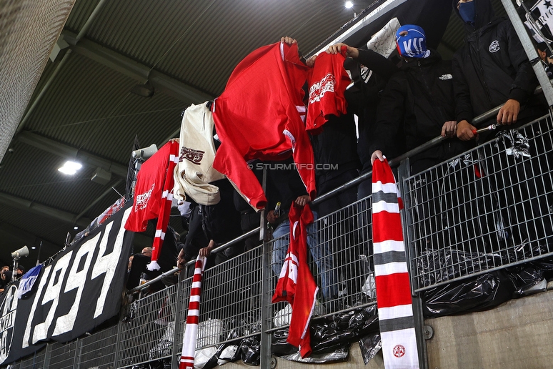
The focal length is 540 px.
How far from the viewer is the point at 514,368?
2223 millimetres

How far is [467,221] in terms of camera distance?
2.54 metres

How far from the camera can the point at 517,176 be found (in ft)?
7.83

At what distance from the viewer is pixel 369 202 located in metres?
3.17

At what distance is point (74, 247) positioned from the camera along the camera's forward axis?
6.97 metres

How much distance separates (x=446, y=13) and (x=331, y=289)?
6.85 ft

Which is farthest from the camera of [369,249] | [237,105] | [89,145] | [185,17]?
[89,145]

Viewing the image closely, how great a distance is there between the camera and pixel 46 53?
15.1 inches

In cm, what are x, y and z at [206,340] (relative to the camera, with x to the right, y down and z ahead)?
(-54, 119, 421)

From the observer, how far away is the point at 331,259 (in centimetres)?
327

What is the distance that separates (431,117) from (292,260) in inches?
47.3

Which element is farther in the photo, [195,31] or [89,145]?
[89,145]

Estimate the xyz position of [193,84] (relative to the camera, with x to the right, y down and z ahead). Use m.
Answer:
(-1.36, -1.65, 8.94)

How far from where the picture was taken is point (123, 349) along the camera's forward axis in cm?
533

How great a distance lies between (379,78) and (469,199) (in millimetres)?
1345

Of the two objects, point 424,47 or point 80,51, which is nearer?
point 424,47

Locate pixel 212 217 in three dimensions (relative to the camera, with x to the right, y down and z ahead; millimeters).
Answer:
(-566, 294, 4845)

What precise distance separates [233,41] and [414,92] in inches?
197

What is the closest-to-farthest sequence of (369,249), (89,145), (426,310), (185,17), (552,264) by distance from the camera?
(552,264)
(426,310)
(369,249)
(185,17)
(89,145)

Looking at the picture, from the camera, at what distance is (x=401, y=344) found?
2.48 meters

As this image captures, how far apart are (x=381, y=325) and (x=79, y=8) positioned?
22.1 feet

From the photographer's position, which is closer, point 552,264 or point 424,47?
point 552,264

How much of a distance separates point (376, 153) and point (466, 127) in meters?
0.50
